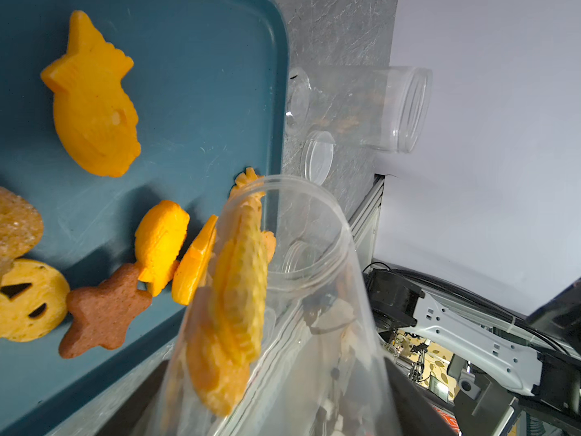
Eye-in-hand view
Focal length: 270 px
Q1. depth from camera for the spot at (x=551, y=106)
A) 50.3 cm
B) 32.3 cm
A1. A)

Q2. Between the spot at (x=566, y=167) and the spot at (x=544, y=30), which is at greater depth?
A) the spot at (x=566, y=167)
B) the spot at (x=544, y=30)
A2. A)

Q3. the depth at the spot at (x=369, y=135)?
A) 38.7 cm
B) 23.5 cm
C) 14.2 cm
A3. B)

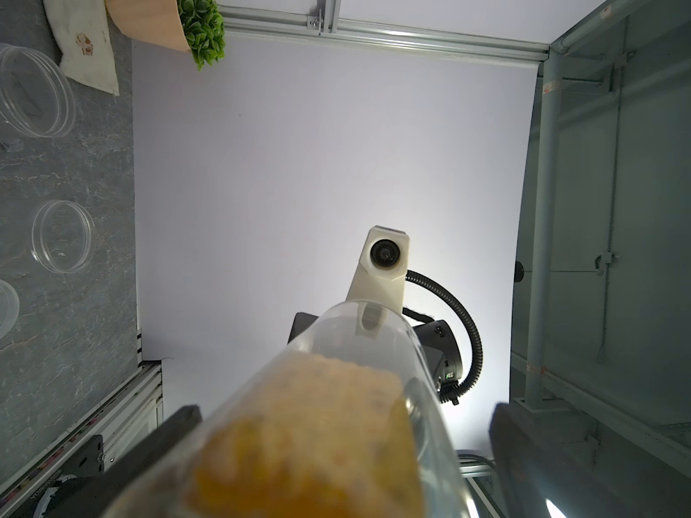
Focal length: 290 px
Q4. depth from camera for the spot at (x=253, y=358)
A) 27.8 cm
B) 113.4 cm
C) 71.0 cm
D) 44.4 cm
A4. C)

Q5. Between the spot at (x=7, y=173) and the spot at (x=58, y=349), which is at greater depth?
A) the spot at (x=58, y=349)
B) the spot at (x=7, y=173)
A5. A)

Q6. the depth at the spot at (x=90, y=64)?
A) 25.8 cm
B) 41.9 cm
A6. B)

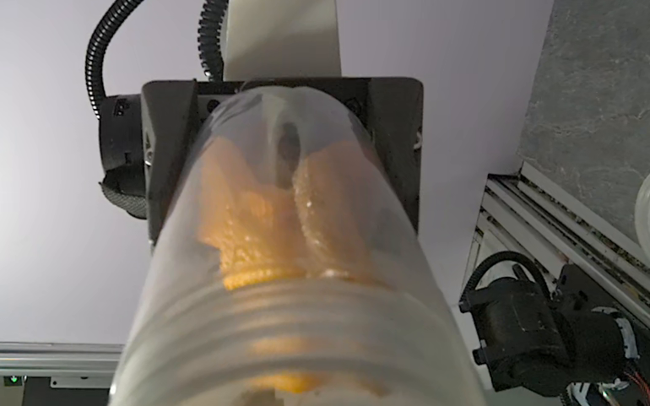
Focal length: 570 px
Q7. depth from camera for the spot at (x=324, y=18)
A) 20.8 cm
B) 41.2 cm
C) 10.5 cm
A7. A)

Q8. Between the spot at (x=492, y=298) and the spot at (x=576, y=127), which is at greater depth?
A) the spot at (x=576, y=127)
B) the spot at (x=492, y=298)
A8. A)

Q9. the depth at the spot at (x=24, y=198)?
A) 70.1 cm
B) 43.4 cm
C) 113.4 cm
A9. A)

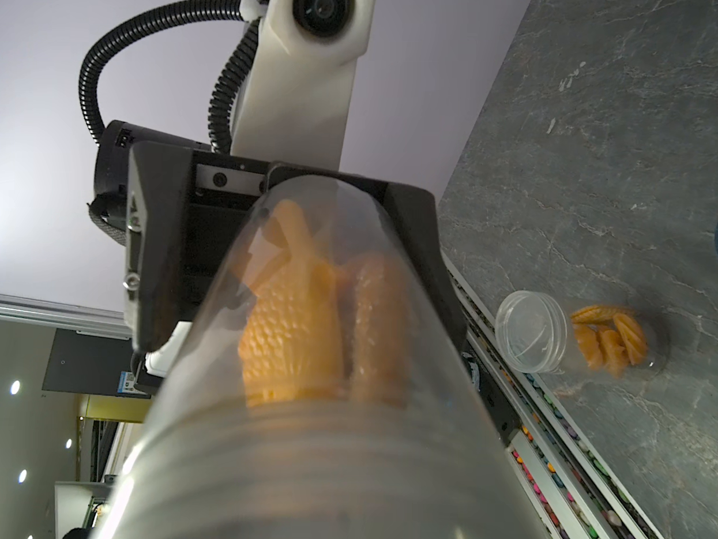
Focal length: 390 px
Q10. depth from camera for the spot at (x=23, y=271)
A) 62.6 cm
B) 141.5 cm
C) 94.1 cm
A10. A)

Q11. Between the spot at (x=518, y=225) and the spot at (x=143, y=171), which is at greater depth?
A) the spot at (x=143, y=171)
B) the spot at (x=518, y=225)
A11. B)

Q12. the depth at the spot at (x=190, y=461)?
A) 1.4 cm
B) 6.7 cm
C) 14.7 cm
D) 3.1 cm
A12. B)

